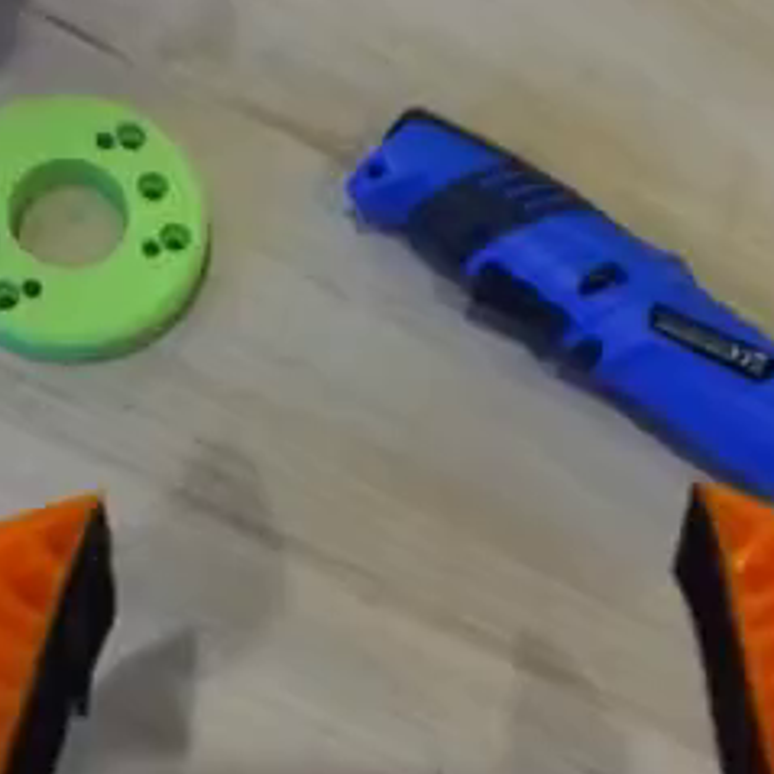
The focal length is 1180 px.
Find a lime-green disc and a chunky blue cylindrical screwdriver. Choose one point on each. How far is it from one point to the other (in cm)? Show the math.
Lime-green disc: pixel (66, 312), depth ≈ 37.5 cm
Chunky blue cylindrical screwdriver: pixel (574, 286), depth ≈ 39.6 cm
Offset in the image plane ≈ 16.5 cm
Depth offset = 39.6 − 37.5 = 2.1 cm
Straight-line distance = √(offset in the image plane² + depth offset²) = √(16.5² + 2.1²) = 16.6 cm
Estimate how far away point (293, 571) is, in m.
0.39
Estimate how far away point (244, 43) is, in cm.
43.4
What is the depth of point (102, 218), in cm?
40.2
